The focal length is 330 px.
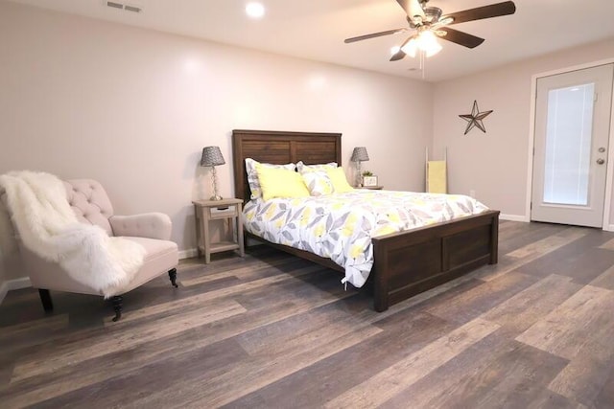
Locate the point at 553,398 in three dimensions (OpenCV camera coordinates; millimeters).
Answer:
(1086, 860, 1454)

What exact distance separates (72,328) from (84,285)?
291 mm

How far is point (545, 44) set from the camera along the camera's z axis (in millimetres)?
4250

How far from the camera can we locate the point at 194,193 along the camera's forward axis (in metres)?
3.82

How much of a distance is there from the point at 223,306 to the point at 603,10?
15.0 ft

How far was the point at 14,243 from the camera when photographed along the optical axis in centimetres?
248

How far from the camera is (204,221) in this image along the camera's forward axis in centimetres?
348

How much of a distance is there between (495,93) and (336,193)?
3.42m

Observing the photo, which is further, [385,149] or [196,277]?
[385,149]

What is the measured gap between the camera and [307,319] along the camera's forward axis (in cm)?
226

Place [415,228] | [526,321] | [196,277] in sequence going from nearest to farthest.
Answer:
[526,321]
[415,228]
[196,277]

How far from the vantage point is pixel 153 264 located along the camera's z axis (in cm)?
250

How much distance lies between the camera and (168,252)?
265 centimetres

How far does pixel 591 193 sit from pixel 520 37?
7.65 ft

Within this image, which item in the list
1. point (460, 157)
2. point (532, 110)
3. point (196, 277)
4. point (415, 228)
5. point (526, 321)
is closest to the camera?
point (526, 321)

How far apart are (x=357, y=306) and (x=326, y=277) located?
2.20ft

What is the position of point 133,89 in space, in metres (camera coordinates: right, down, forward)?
(-1.78, -1.18, 3.38)

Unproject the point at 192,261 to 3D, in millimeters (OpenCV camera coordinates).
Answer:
(-1267, 636, 3641)

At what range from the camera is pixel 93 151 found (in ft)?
10.6

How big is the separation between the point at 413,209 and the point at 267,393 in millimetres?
1778

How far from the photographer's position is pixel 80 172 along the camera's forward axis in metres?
3.18

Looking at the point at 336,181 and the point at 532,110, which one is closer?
the point at 336,181

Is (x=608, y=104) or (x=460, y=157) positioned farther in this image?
(x=460, y=157)
